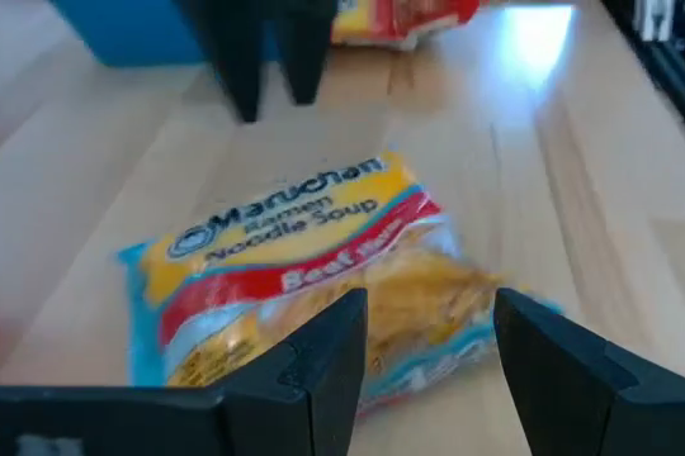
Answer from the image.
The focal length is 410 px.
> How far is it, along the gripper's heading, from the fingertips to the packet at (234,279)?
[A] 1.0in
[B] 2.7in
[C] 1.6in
C
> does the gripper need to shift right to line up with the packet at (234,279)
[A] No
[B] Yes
A
